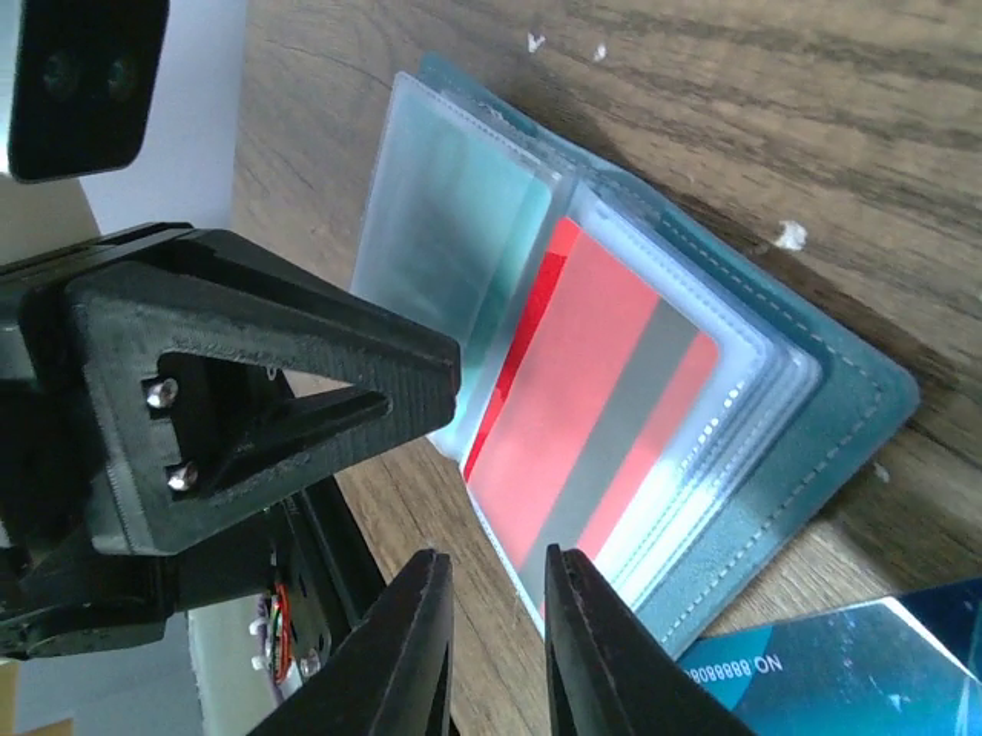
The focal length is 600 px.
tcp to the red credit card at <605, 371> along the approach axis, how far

4.3 centimetres

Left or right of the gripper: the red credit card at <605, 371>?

right

